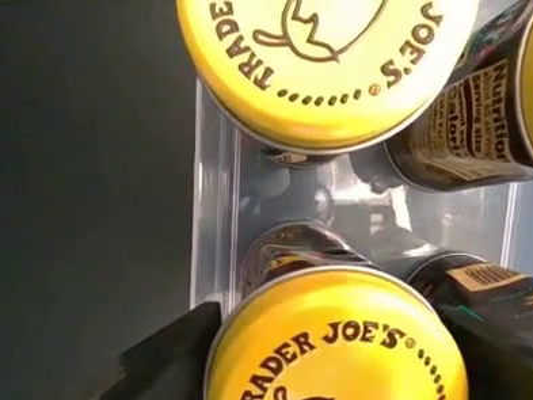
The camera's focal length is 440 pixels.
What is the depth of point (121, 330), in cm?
19.5
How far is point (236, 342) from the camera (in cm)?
7.7
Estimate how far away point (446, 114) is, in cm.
12.0
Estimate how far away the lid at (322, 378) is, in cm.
8.1
